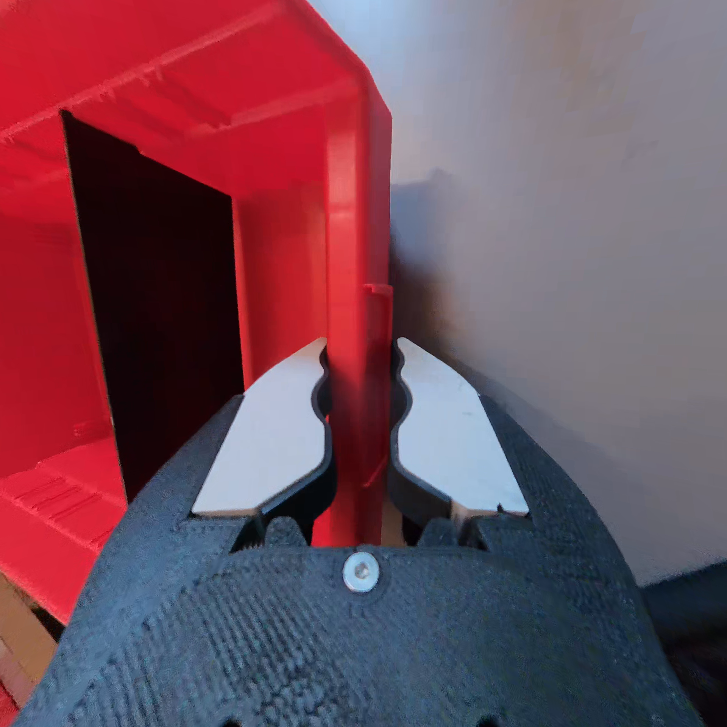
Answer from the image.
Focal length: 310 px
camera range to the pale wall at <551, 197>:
12.0 centimetres
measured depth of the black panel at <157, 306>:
13.7 centimetres
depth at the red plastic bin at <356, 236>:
10.0 centimetres
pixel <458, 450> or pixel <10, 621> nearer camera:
pixel <458, 450>
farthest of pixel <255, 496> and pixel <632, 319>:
pixel <632, 319>
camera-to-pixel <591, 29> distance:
10.6 centimetres
